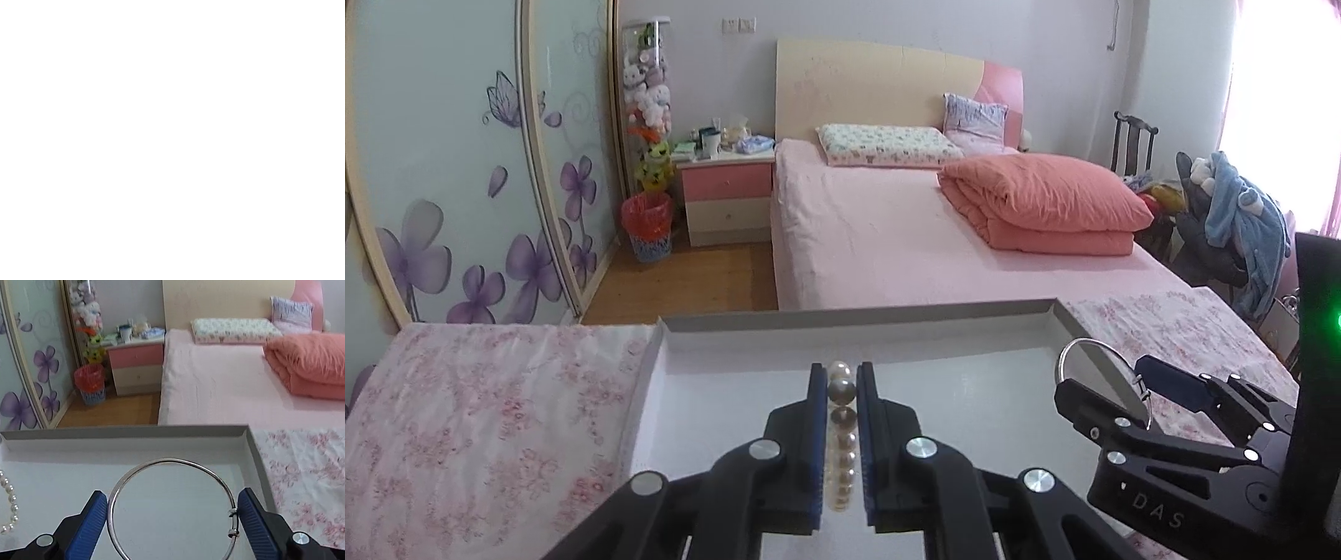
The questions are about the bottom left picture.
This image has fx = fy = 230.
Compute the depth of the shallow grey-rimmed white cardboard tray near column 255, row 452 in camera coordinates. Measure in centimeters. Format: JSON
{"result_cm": 21}
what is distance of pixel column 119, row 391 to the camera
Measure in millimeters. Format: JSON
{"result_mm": 1944}
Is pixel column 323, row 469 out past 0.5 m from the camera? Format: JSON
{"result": false}
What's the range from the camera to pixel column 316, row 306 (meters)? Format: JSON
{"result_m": 1.67}
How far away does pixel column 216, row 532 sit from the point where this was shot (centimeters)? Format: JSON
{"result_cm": 17}
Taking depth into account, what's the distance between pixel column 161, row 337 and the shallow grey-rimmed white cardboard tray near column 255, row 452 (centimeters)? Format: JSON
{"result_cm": 170}
